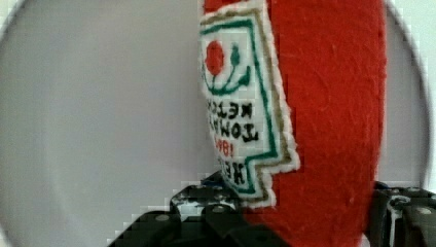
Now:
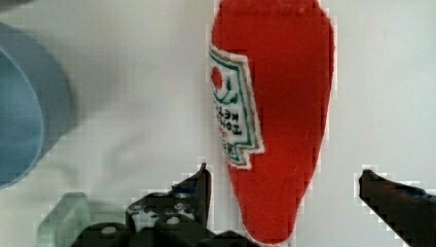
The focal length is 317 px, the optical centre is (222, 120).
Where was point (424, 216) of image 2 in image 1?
on the gripper
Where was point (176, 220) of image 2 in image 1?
on the gripper
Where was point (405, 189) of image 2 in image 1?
on the gripper
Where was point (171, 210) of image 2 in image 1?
on the gripper
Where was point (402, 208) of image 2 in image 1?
on the gripper
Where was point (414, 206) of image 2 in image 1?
on the gripper
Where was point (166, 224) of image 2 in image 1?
on the gripper
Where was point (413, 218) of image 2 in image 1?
on the gripper
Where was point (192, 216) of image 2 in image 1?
on the gripper
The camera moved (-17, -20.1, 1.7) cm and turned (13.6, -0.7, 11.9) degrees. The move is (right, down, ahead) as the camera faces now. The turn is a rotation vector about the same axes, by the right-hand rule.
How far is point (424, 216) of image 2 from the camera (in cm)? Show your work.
In image 1: it moves with the camera, so can't triangulate
Depth: about 12.6 cm
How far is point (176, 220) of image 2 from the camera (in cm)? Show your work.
In image 1: it moves with the camera, so can't triangulate
Depth: about 10.0 cm
